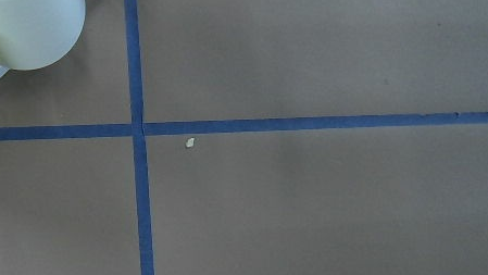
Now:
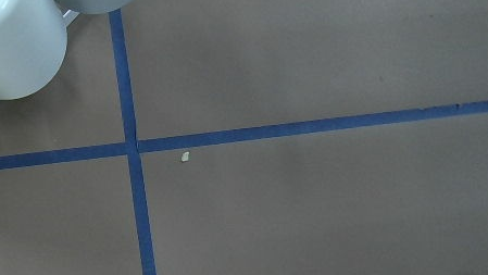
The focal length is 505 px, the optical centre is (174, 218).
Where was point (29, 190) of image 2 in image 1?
[32, 164]
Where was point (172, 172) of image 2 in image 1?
[176, 157]
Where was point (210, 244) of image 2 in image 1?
[208, 230]
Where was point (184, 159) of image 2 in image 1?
[188, 145]
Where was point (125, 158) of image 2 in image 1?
[130, 139]
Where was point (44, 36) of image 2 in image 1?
[65, 8]
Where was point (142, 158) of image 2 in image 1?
[147, 140]
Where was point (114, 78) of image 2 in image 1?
[125, 58]
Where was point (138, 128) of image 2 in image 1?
[145, 111]
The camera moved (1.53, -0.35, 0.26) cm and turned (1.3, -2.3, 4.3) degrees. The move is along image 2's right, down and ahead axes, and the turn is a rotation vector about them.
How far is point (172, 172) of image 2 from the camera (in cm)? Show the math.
Match in image 1: (176, 157)
Lens distortion: small
Without the rotation = (176, 157) rotated by (-1.3, 2.3, -4.3) degrees = (192, 168)
Parallax in x = 192 - 172 = 20 px
Pixels from centre = 192 - 174 = 18 px
Depth = (focal length * move right - pixels from centre * move ahead) / parallax = (505 * 1.53 - 18 * 0.26) / 20 = (772.65 - 4.68) / 20 = 767.97 / 20 = 38.4 cm
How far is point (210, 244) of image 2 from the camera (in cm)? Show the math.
Match in image 1: (208, 230)
Lens distortion: small
Without the rotation = (208, 230) rotated by (-1.3, 2.3, -4.3) degrees = (230, 238)
Parallax in x = 230 - 210 = 20 px
Pixels from centre = 230 - 174 = 56 px
Depth = (focal length * move right - pixels from centre * move ahead) / parallax = (505 * 1.53 - 56 * 0.26) / 20 = (772.65 - 14.56) / 20 = 758.09 / 20 = 37.9 cm
